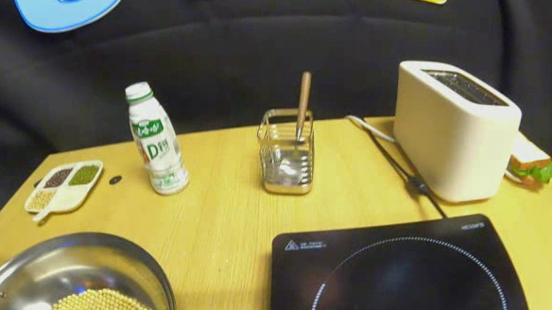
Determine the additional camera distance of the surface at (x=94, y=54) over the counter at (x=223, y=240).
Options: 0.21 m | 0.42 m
0.21 m
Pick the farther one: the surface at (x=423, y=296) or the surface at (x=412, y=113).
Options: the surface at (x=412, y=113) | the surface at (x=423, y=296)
the surface at (x=412, y=113)
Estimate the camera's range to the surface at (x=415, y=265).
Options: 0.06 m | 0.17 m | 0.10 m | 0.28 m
0.28 m
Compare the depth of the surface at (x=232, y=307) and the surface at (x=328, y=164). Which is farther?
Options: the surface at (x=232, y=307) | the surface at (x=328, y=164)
the surface at (x=328, y=164)
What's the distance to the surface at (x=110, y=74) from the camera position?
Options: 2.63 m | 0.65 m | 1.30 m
0.65 m
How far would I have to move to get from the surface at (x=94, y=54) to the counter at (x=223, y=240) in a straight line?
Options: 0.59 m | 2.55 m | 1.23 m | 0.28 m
0.59 m
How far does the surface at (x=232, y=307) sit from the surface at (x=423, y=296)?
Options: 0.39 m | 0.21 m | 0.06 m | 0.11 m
0.21 m
